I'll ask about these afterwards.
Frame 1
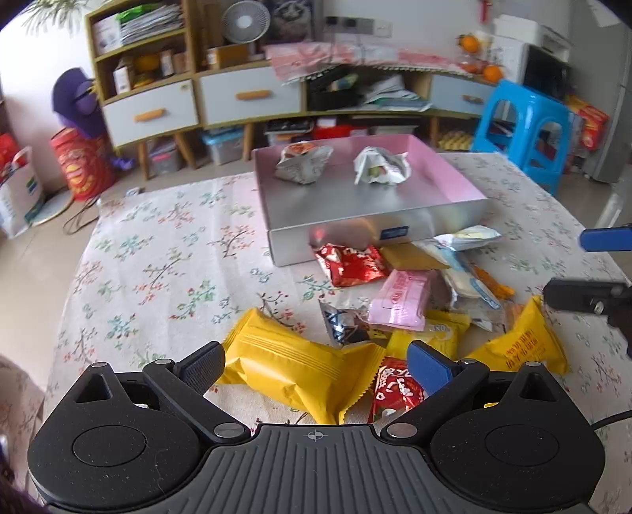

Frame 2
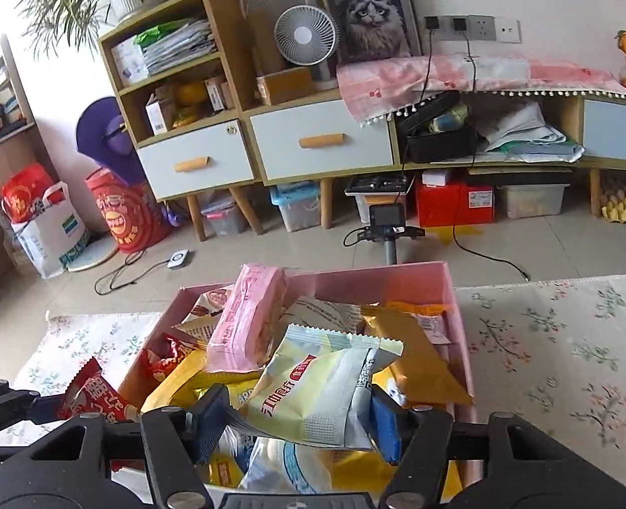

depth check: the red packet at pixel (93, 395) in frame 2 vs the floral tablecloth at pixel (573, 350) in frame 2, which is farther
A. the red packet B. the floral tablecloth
B
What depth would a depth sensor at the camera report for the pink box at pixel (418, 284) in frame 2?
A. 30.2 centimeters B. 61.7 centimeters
A
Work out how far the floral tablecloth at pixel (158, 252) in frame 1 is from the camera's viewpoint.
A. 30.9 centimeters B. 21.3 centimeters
A
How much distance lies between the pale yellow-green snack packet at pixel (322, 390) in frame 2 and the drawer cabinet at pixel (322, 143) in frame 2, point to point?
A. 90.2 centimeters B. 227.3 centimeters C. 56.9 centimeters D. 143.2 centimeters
A
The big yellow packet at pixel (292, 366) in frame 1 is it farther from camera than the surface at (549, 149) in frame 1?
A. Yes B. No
B
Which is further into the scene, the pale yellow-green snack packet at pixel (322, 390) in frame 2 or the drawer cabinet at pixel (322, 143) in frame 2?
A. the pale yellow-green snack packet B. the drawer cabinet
B
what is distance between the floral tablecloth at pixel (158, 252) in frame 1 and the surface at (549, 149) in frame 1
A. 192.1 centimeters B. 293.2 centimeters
A
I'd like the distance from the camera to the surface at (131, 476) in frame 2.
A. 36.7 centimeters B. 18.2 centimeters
B
